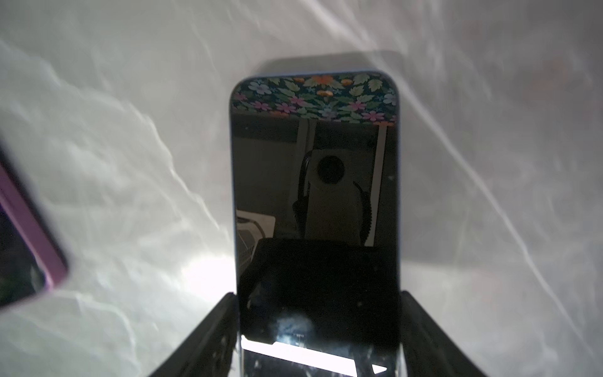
1. The grey worktop at pixel (98,131) vs the spot at (269,250): how much deeper into the scene is the first in cm? Round it. Tell me briefly.
The grey worktop at pixel (98,131) is farther by 2 cm.
2. What distance is the spot at (461,293) from the camera at in cm? Round it. Tell me briefly.
Depth: 13 cm.
3. Measure how far the spot at (415,247) and the grey worktop at pixel (98,131) are from each other. (in cm) Round it. Tell me briefly.
Close to 18 cm.
4. Which has more distance from the camera: the spot at (62,67) or the spot at (138,304)? Tell me briefly.
That would be the spot at (138,304).
5. Hey, which is nearer the camera, the spot at (369,197) or the spot at (187,226)? Tell me briefly.
I'd say the spot at (369,197).
6. i need the depth for the spot at (415,247)
(in cm) Round it. Tell me briefly.
It's roughly 12 cm from the lens.
